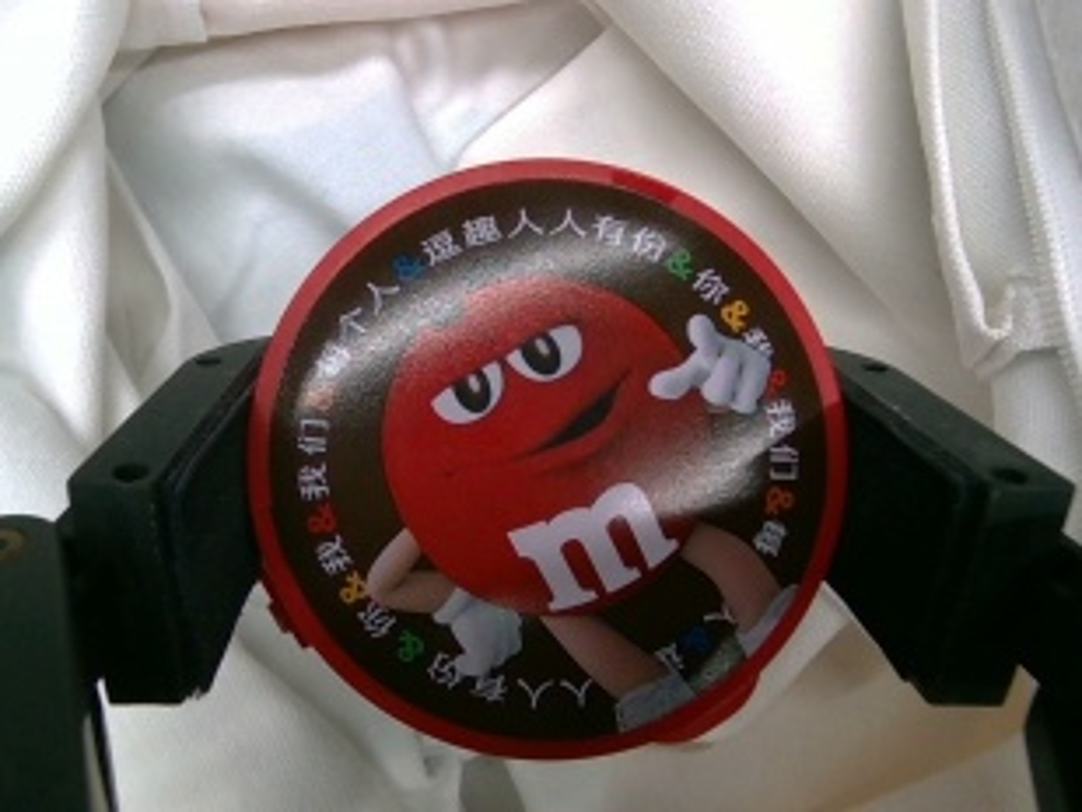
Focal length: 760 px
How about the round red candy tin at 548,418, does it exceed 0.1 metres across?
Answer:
no
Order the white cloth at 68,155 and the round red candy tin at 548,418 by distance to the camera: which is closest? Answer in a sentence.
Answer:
Of the white cloth at 68,155 and the round red candy tin at 548,418, the lower depth value goes to the round red candy tin.
